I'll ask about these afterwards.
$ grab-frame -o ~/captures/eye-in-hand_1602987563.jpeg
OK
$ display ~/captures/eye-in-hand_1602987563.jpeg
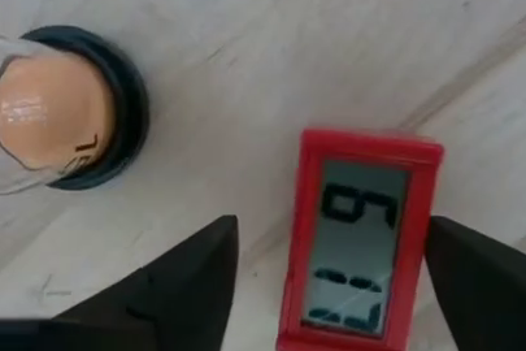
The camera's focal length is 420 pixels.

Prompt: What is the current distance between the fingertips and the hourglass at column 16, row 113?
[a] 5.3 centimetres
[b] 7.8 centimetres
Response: b

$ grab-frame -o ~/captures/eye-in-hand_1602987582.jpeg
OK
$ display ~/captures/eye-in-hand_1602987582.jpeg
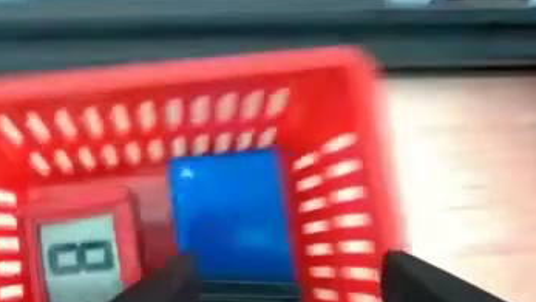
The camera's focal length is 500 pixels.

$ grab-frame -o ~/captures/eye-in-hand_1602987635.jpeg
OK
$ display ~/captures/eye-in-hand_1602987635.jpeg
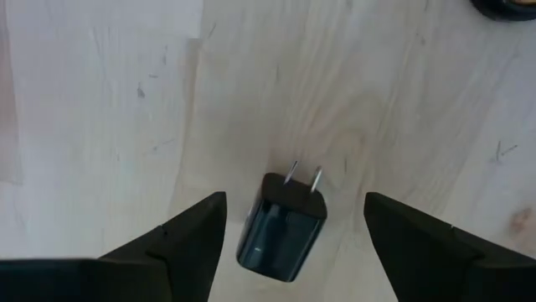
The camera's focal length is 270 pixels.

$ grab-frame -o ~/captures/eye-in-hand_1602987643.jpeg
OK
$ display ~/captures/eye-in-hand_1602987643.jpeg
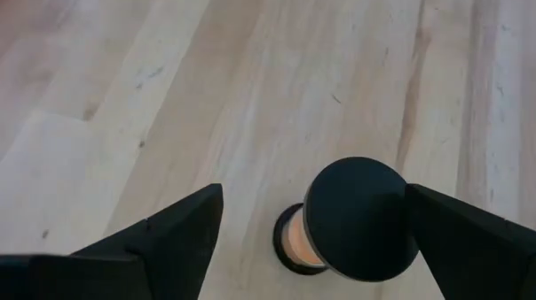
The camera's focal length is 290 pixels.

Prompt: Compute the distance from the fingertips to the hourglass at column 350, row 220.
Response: 1.7 centimetres.

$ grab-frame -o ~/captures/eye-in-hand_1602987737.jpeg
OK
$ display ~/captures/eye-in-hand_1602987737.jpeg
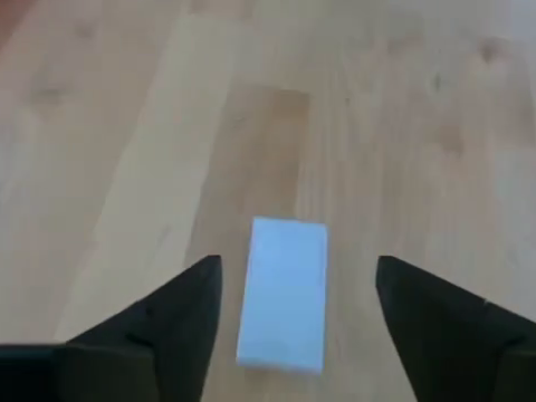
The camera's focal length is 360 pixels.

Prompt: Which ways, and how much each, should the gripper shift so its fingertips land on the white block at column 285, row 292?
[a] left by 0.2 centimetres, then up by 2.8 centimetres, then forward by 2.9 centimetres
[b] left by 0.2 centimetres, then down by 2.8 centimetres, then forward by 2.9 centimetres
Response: b

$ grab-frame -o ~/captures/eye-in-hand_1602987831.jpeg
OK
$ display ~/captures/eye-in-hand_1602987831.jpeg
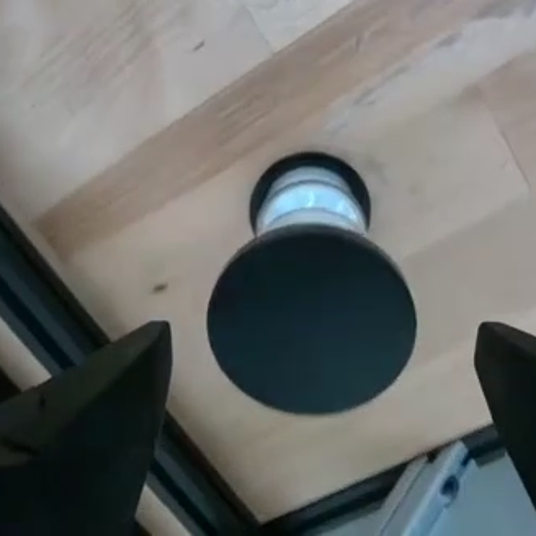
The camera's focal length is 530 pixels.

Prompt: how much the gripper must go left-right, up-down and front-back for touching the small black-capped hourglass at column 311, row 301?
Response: Left by 0.2 centimetres, then up by 0.4 centimetres, then forward by 0.9 centimetres.

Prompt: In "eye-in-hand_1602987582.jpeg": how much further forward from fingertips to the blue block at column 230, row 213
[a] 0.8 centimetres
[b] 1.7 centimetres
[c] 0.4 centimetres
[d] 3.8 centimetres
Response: d

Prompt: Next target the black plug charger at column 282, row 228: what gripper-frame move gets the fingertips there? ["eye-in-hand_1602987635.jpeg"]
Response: Left by 0.5 centimetres, then down by 1.4 centimetres, then forward by 0.1 centimetres.

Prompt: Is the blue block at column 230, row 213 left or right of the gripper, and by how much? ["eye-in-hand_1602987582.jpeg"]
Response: Left by 1.4 centimetres.

